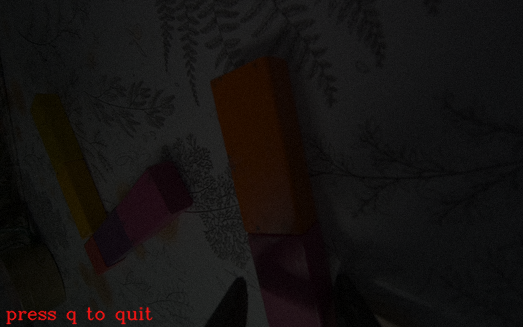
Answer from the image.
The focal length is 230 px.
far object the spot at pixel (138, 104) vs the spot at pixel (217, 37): The spot at pixel (138, 104)
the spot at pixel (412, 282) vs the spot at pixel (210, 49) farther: The spot at pixel (210, 49)
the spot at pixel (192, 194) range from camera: 139 mm
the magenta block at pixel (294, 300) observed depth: 88 mm
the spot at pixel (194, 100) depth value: 122 mm
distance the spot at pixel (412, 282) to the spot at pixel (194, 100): 120 mm
